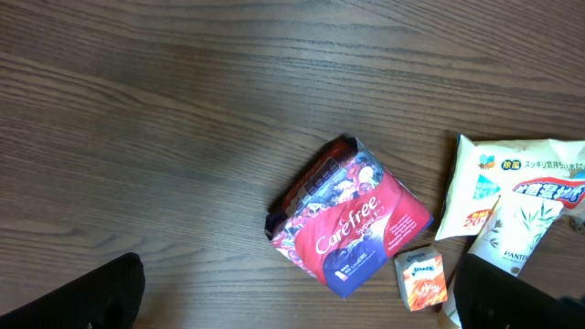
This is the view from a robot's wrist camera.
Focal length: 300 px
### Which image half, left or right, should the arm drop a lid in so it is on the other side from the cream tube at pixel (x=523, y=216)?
left

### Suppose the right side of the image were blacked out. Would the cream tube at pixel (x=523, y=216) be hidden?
yes

